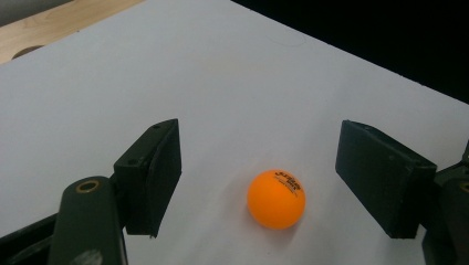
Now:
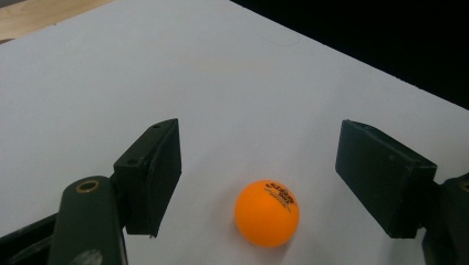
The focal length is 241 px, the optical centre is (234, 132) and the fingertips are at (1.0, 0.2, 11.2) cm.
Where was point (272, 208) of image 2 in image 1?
[281, 194]
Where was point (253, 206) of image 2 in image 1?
[263, 192]
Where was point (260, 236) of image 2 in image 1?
[270, 219]
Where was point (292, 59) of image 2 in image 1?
[298, 59]
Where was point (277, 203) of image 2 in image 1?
[285, 189]
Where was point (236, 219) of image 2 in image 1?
[248, 204]
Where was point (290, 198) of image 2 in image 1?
[297, 184]
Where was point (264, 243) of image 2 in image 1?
[275, 225]
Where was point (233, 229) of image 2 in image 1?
[246, 213]
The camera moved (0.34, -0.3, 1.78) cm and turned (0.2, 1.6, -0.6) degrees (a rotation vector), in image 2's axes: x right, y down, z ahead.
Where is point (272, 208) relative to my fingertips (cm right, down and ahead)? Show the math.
Same point in image 1: (281, 194)
Lens distortion: small
Without the rotation = (281, 194) rotated by (-0.2, -1.6, 0.6) degrees = (273, 195)
Shift in y = 195 - 208 = -13 px
Pixels from centre = 195 - 132 = 63 px
Depth = (focal length * move down - pixels from centre * move ahead) / shift = (241 * (-0.3) - 63 * 1.78) / (-13) = (-72.3 - 112.14) / (-13) = -184.44 / (-13) = 14.2 cm
Right of the camera = (x - centre x) * depth / focal length = (272 - 234) * 14.2 / 241 = 2.2 cm
Down from the camera = (y - centre y) * depth / focal length = (208 - 132) * 14.2 / 241 = 4.5 cm
From the fingertips = (right, down, depth) - fingertips = (2.2, 4.5, 14.2) - (1.0, 0.2, 11.2) = (1.2, 4.3, 3.0) cm
Between the fingers? no
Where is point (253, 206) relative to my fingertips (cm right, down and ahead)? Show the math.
Same point in image 1: (263, 192)
Lens distortion: small
Without the rotation = (263, 192) rotated by (-0.2, -1.6, 0.6) degrees = (256, 193)
Shift in y = 193 - 206 = -13 px
Pixels from centre = 193 - 132 = 61 px
Depth = (focal length * move down - pixels from centre * move ahead) / shift = (241 * (-0.3) - 61 * 1.78) / (-13) = (-72.3 - 108.58) / (-13) = -180.88 / (-13) = 13.9 cm
Right of the camera = (x - centre x) * depth / focal length = (253 - 234) * 13.9 / 241 = 1.1 cm
Down from the camera = (y - centre y) * depth / focal length = (206 - 132) * 13.9 / 241 = 4.3 cm
From the fingertips = (right, down, depth) - fingertips = (1.1, 4.3, 13.9) - (1.0, 0.2, 11.2) = (0.1, 4.1, 2.7) cm
Between the fingers? no
